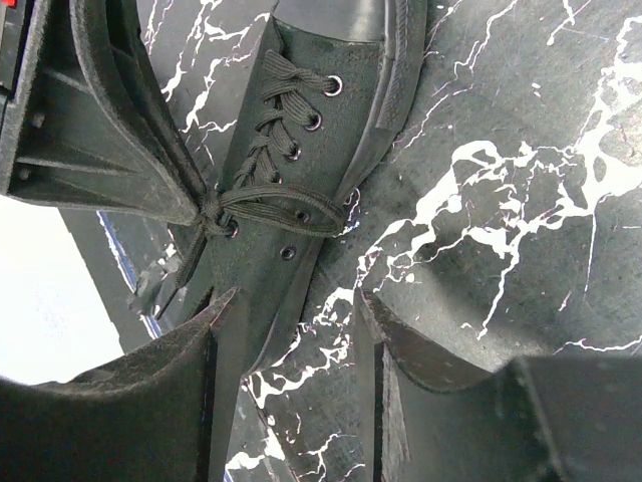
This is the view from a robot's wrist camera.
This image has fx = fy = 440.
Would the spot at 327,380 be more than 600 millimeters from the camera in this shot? No.
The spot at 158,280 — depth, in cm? It's 34.6 centimeters away.
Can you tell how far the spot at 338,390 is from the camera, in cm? About 25.2 centimeters from the camera.
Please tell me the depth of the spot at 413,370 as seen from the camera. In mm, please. It's roughly 75 millimeters from the lens.
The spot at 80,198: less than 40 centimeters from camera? Yes.
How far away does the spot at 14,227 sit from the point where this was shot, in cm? Roughly 51.2 centimeters from the viewpoint.
